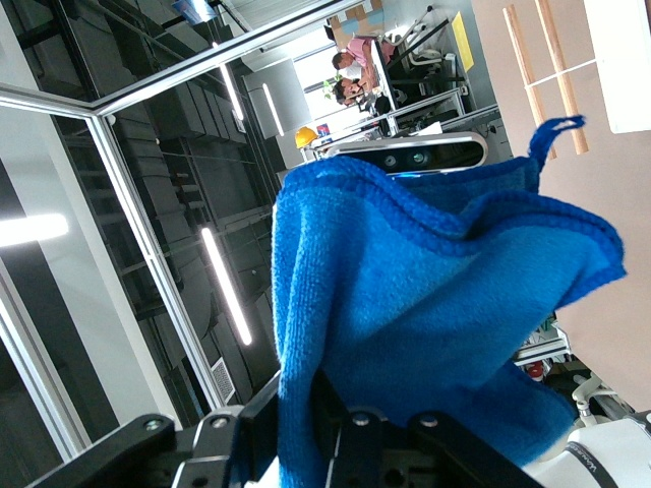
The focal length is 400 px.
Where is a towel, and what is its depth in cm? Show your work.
Position in the image: (427, 306)
Endpoints: (274, 319), (601, 286)
Size in pixels = sqrt((601 - 274)^2 + (319 - 286)^2) = 329 px
True size: about 11.1 cm
Distance from the camera = focal length * true size / size in pixels = 400 * 11.1 / 329 = 13.5 cm
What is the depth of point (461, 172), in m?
0.14
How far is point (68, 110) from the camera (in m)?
1.08
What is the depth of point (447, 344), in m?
0.14
